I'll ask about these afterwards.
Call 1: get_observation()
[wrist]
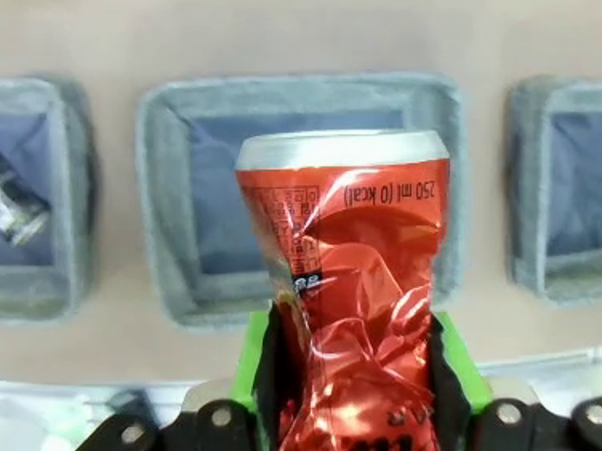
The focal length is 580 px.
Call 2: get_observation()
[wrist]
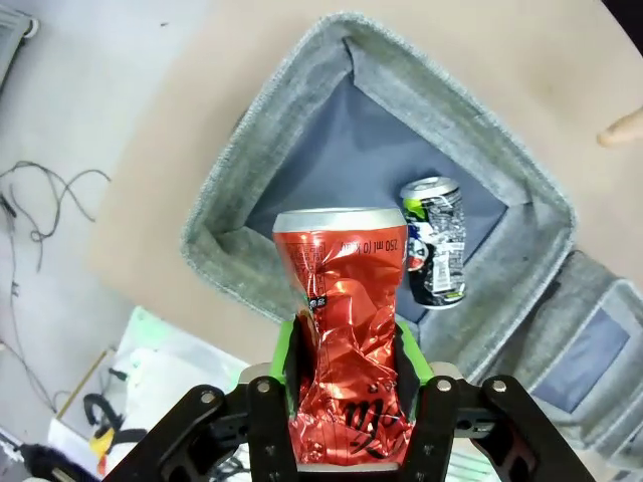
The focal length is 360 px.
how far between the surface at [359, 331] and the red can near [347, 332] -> ~0.4 cm
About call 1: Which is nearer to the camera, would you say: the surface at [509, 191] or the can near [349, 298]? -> the can near [349, 298]
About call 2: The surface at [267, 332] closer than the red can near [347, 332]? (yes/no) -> no
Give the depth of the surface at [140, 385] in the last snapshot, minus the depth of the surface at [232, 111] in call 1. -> -11.1 cm
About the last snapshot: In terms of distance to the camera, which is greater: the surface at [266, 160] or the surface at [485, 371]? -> the surface at [485, 371]
